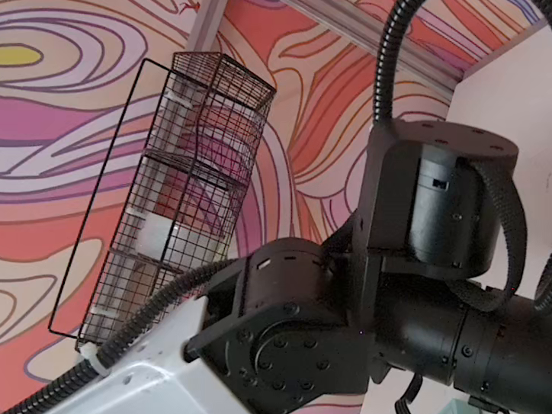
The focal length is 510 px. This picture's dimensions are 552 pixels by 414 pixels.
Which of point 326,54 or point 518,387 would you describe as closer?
point 518,387

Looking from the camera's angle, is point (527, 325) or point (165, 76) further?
point (165, 76)

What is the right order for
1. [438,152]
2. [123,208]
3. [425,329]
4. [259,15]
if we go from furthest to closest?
1. [259,15]
2. [123,208]
3. [425,329]
4. [438,152]

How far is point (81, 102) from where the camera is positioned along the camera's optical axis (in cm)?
78.7

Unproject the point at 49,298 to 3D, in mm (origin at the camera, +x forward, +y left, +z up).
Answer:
(753, 282, -119)

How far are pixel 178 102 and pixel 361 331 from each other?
0.592 m

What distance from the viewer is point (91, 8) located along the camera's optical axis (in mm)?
805

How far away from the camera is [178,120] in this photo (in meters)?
0.778

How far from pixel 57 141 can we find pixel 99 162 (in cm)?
5.2

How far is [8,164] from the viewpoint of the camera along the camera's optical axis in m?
0.766

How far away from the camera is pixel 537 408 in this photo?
22.0 centimetres

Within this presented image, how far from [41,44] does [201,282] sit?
59.5 cm

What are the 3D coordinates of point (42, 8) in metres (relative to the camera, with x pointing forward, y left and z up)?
(0.795, 0.281, 0.230)

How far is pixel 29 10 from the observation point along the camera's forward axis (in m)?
0.792

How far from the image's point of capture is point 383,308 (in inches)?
10.20

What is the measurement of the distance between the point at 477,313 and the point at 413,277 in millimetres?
38

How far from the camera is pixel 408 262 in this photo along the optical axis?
9.28 inches

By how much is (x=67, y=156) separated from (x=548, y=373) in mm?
693

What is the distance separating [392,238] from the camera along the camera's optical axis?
0.236m

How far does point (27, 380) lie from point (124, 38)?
1.455ft

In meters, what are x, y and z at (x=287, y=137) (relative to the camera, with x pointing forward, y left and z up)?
(0.830, -0.026, 0.095)

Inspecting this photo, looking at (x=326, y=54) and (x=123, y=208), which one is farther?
(x=326, y=54)

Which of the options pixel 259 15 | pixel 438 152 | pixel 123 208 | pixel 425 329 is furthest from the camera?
pixel 259 15
